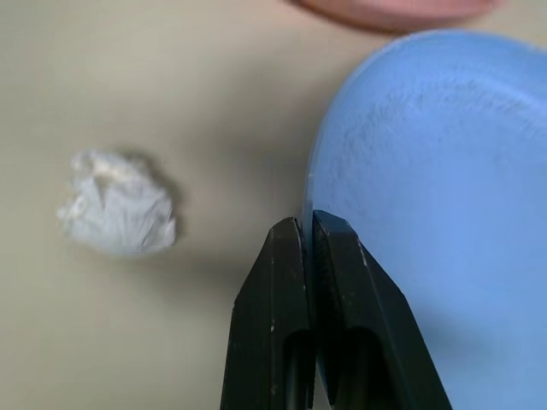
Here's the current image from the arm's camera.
Question: how wide the small white scrap is? Answer in centimeters.
Answer: ~3.7 cm

Question: Is the blue plate or is the small white scrap the farther one from the camera?
Answer: the blue plate

